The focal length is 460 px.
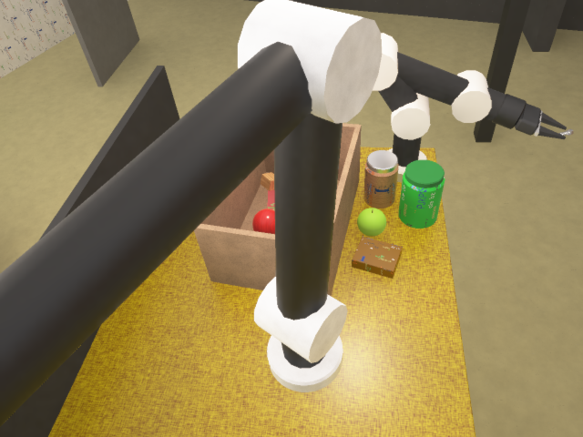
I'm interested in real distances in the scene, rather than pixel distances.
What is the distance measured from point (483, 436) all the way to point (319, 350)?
121.7 cm

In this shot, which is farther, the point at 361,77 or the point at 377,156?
the point at 377,156

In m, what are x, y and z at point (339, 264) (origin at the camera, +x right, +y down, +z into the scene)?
(0.104, 0.100, 0.998)

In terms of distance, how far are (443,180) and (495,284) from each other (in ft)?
4.162

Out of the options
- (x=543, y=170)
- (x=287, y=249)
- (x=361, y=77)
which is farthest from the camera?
(x=543, y=170)

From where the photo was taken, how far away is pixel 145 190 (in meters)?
0.360

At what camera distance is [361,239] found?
1008mm

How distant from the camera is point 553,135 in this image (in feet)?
3.379

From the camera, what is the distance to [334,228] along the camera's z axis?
869 mm

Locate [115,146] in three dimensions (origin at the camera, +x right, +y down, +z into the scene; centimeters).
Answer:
(-37.1, -15.2, 96.8)

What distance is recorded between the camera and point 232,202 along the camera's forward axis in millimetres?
1024

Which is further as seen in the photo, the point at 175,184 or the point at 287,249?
the point at 287,249

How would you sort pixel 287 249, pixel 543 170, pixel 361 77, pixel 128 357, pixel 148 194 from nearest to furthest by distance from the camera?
1. pixel 148 194
2. pixel 361 77
3. pixel 287 249
4. pixel 128 357
5. pixel 543 170

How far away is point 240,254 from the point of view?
89.5 cm

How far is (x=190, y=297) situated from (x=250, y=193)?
30.3 cm

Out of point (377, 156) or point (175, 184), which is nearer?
point (175, 184)

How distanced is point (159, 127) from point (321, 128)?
786 mm

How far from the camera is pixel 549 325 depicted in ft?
6.179

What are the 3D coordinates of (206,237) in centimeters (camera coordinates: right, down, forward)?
(-16.3, 3.6, 88.3)

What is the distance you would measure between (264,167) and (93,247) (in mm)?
894

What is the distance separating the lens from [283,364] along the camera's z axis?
31.79 inches

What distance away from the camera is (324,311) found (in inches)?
27.36

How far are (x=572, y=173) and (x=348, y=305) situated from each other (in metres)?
2.160
